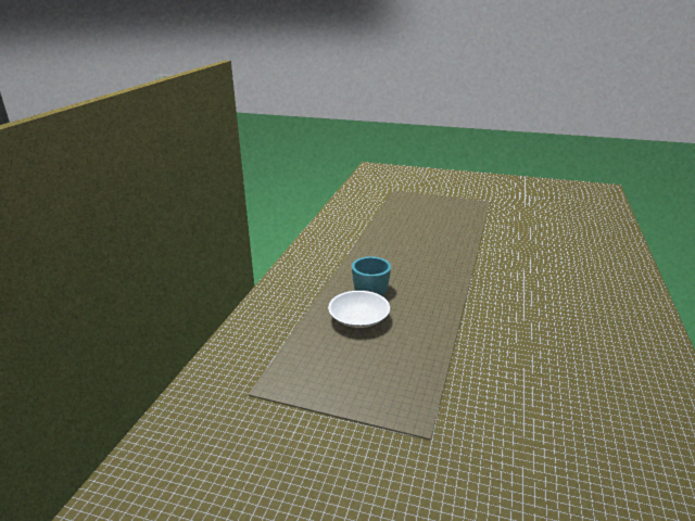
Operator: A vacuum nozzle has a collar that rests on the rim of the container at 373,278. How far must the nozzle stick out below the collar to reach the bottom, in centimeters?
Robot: 2.9
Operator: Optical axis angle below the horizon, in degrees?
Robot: 29
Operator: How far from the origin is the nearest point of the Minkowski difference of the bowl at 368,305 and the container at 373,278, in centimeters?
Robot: 1.2
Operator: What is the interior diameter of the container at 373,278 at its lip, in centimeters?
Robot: 4.9
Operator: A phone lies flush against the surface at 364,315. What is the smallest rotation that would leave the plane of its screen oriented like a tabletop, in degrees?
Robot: 0
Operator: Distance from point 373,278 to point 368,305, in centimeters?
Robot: 3.9
